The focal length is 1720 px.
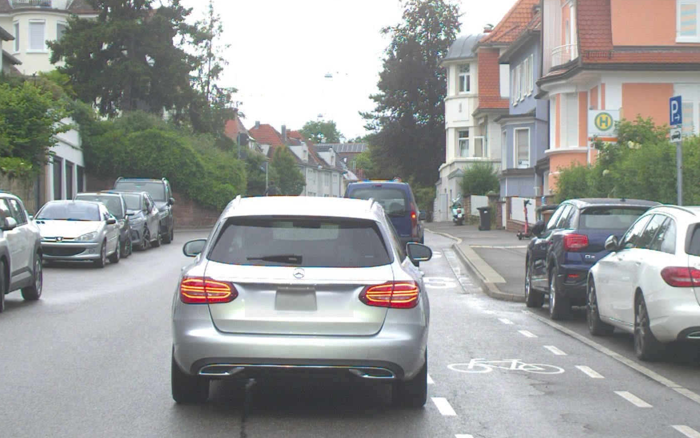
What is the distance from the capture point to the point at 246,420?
36.3ft

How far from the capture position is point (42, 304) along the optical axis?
2343 cm

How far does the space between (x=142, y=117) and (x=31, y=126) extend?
50.2 ft

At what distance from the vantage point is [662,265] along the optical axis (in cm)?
1571

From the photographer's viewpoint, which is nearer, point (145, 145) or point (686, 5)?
point (686, 5)

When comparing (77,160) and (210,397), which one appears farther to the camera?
(77,160)

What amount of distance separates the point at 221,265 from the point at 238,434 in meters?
1.09

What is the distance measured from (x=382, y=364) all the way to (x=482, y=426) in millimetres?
995

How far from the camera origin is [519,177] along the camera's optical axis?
7246cm

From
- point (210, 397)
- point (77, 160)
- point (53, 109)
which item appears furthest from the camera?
point (77, 160)

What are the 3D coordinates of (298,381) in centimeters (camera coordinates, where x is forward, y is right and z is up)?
(1081, -33, -102)

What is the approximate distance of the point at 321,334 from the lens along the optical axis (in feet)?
35.4

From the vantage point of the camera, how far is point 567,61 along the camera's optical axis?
63.4 metres

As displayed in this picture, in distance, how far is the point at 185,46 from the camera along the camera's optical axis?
2888 inches

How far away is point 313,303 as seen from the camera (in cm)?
1308

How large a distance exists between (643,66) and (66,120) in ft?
59.8

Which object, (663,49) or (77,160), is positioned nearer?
(663,49)

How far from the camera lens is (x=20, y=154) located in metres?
53.5

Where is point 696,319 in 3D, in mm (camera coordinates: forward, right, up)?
(15000, 3030, -871)

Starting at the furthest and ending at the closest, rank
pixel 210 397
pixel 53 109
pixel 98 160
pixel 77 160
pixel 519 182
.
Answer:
pixel 519 182 → pixel 98 160 → pixel 77 160 → pixel 53 109 → pixel 210 397

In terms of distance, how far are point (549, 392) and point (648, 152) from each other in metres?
25.6

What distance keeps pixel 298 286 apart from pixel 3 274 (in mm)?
11706

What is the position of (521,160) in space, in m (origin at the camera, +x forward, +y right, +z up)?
(71.37, 7.16, 2.42)
